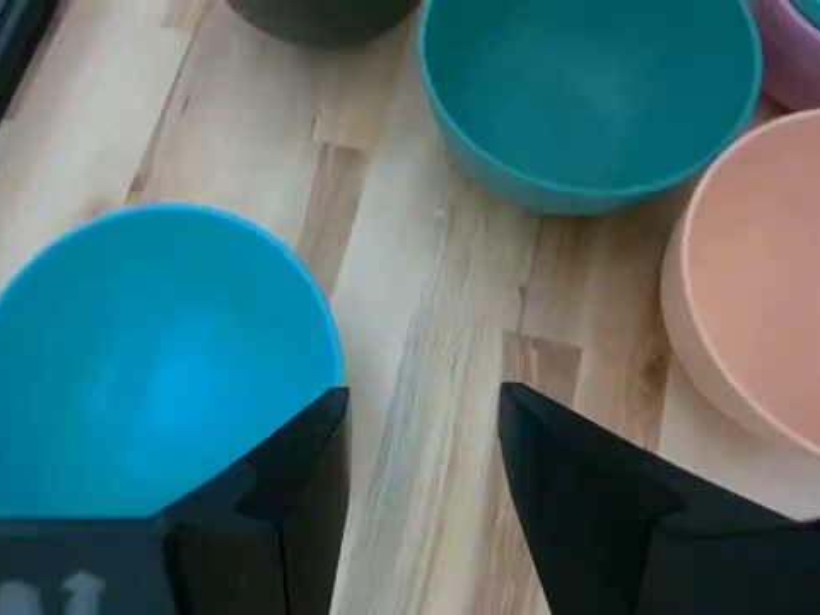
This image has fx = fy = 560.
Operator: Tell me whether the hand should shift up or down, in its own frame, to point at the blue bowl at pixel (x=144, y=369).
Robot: down
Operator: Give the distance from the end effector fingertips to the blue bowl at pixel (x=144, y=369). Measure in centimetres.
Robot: 20.6
